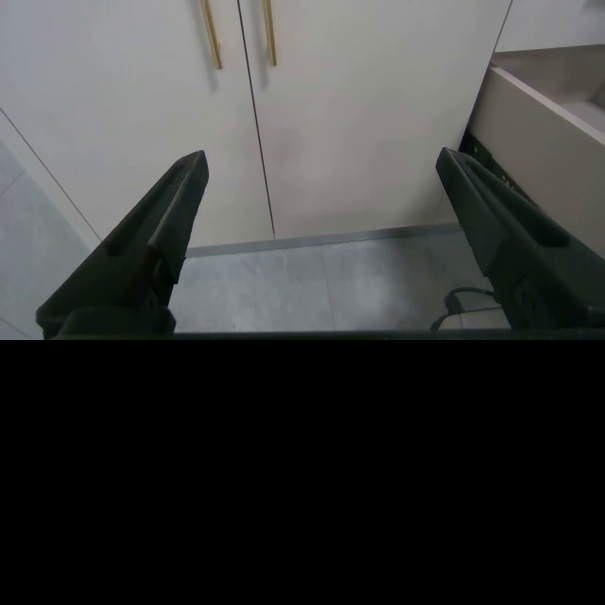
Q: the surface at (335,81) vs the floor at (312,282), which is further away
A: floor at (312,282)
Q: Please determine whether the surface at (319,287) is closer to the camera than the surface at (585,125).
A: No.
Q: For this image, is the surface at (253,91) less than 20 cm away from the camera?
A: No.
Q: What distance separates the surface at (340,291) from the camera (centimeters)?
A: 76.8
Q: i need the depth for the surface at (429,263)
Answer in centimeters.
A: 81.8
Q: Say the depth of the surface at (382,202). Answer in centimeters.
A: 71.6
